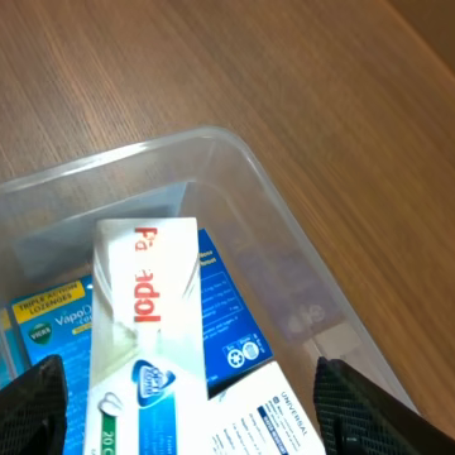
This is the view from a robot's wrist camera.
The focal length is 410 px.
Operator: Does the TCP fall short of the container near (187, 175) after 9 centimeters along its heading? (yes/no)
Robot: yes
